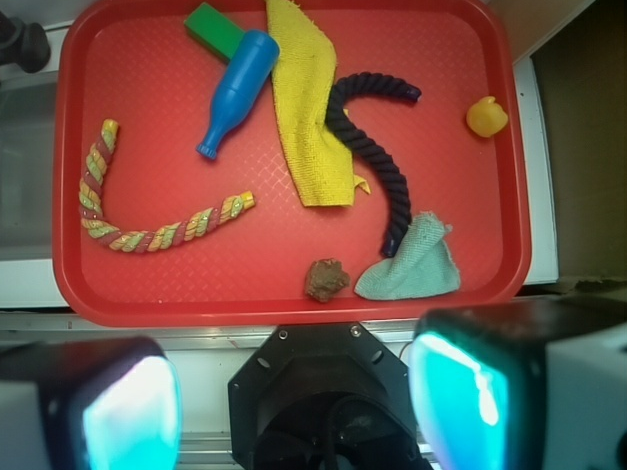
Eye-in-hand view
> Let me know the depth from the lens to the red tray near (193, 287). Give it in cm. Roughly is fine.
27 cm
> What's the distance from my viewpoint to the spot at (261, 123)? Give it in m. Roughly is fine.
0.28 m
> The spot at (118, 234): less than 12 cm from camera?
no
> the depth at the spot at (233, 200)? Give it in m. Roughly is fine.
0.27 m
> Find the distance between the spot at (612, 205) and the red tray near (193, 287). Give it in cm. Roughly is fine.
35 cm
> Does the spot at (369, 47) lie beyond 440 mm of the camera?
no
